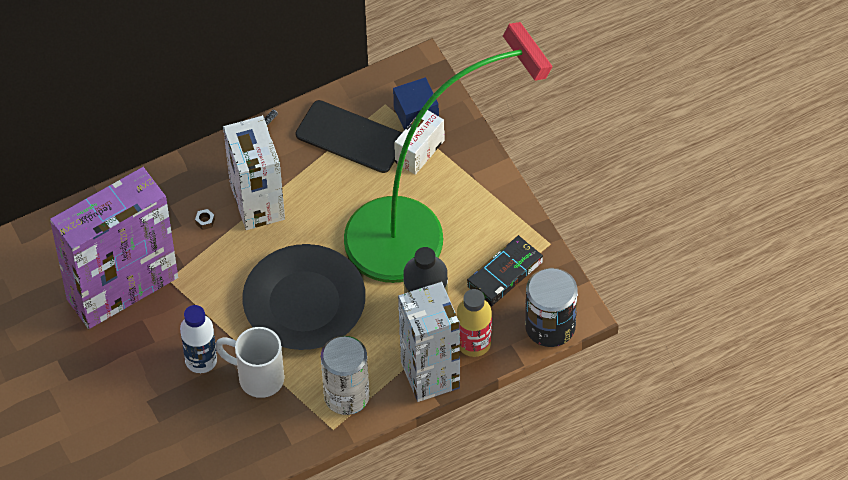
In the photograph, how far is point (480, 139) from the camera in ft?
16.17

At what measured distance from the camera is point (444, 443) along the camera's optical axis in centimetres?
565.1

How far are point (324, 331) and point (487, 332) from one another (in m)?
0.24

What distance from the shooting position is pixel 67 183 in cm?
535.1

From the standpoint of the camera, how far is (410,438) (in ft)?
18.56

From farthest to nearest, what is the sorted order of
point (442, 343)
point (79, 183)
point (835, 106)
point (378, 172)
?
point (835, 106) > point (79, 183) > point (378, 172) > point (442, 343)

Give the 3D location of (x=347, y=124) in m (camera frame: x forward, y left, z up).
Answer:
(4.935, 0.117, 0.176)

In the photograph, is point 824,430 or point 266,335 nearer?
point 266,335

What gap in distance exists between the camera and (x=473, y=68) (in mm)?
4561

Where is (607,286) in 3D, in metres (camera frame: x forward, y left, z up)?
(5.816, -0.330, -0.084)

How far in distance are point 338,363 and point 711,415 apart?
1.26 metres

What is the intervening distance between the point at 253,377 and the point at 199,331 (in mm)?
102

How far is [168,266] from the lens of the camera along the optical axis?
4.76 m

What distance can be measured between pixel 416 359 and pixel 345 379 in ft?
0.34

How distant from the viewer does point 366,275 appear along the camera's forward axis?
479.3cm

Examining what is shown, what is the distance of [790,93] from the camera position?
6032 millimetres

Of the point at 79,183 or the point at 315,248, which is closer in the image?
the point at 315,248

